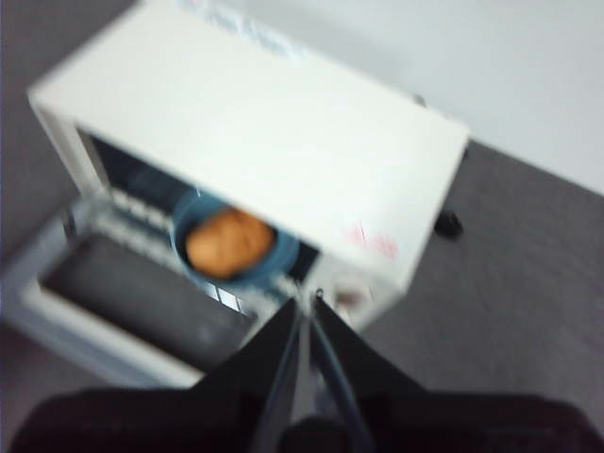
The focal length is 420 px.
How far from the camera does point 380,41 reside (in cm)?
62.2

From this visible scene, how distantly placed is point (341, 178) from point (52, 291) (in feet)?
1.154

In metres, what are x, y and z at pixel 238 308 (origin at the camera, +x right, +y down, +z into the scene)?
(-0.085, 0.099, 0.508)

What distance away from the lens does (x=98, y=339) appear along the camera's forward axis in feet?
1.388

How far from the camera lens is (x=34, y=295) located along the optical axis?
47.1 cm

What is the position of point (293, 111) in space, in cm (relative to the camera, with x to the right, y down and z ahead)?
(-1.4, -10.4, 39.2)

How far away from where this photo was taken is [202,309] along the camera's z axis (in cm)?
50.0

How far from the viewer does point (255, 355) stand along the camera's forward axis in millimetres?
92

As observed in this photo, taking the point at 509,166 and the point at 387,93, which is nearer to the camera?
the point at 387,93

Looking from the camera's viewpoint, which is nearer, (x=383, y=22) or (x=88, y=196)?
(x=88, y=196)

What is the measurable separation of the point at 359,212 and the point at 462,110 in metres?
0.402

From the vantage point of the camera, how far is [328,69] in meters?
0.424

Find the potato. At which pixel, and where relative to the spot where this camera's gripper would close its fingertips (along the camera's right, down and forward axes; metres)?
(228, 242), offset (-0.075, -0.010, 0.261)

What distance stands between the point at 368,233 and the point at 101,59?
11.04 inches

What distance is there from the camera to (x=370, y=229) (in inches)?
13.89

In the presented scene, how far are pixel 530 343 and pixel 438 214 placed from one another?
0.206 meters

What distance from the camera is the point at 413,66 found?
2.077 ft

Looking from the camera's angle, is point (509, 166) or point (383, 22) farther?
point (509, 166)
